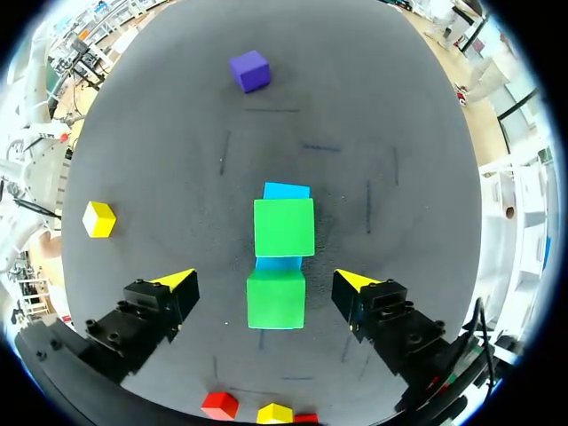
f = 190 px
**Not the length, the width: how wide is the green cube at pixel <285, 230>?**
30 millimeters

